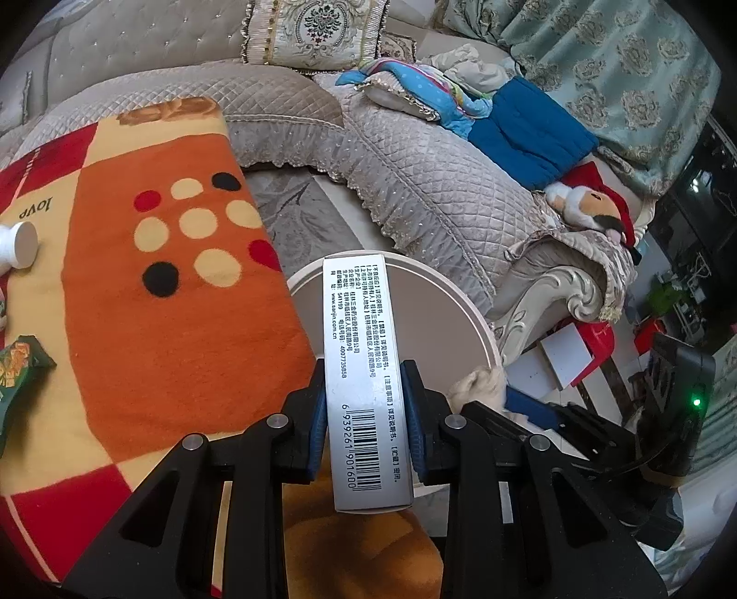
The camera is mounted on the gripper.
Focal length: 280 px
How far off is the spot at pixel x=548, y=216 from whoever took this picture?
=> That's 71.0cm.
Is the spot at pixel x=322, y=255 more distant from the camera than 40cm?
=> yes
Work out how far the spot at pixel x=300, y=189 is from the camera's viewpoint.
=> Estimated at 103.4cm.
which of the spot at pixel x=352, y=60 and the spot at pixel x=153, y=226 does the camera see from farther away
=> I'd go with the spot at pixel x=352, y=60.
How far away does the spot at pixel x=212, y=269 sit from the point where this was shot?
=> It's 17.4cm away.
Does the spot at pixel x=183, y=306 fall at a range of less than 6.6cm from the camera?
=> no
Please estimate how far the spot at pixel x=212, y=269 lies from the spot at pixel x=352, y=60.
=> 144.2cm
